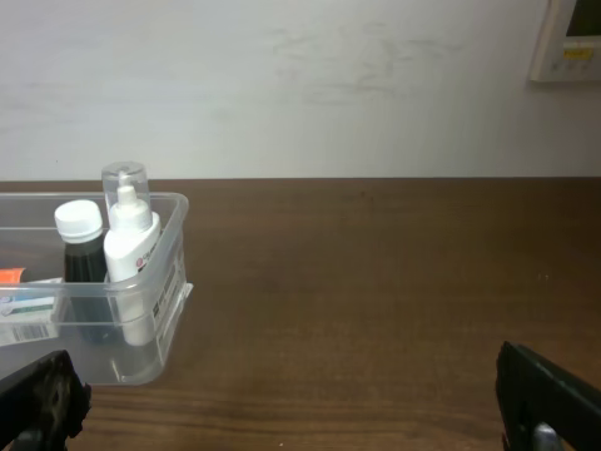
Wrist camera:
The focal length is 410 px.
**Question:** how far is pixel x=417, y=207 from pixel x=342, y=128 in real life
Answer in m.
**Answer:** ~0.161 meters

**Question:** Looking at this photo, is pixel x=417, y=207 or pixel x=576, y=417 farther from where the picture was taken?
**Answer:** Pixel x=417, y=207

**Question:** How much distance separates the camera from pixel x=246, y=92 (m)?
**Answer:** ~0.577 meters

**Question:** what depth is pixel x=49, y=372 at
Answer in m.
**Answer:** ~0.075 meters

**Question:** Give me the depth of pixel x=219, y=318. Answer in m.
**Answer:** ~0.352 meters

